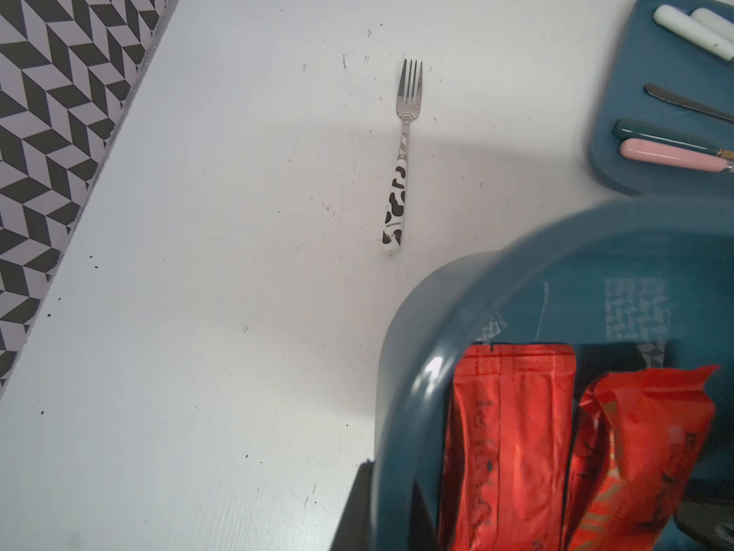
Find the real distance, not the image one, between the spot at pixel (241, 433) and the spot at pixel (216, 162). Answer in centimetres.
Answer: 24.8 centimetres
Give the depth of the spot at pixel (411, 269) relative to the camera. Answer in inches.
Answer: 11.0 inches
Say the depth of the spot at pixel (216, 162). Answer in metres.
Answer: 0.322 metres
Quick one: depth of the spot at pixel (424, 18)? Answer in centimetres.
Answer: 36.3 centimetres
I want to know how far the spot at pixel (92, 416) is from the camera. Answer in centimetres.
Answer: 26.0 centimetres
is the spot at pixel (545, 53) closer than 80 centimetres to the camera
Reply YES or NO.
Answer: YES
